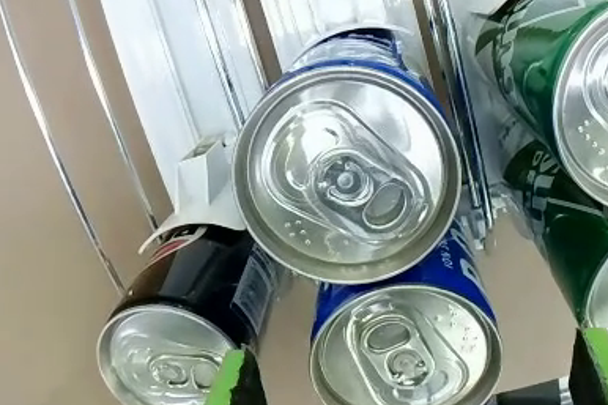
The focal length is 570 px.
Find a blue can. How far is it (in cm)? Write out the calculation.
Location: (407, 347)
Endpoints: (316, 387), (490, 308)
Apparent span = √((490 − 316)² + (387 − 308)²) = 191 px
Real span ≈ 5.2 cm
Depth = focal length × real span ÷ apparent span = 570 × 5.2 ÷ 191 = 15.5 cm
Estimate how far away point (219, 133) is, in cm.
26.1
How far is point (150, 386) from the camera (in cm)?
17.1
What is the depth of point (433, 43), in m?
0.247
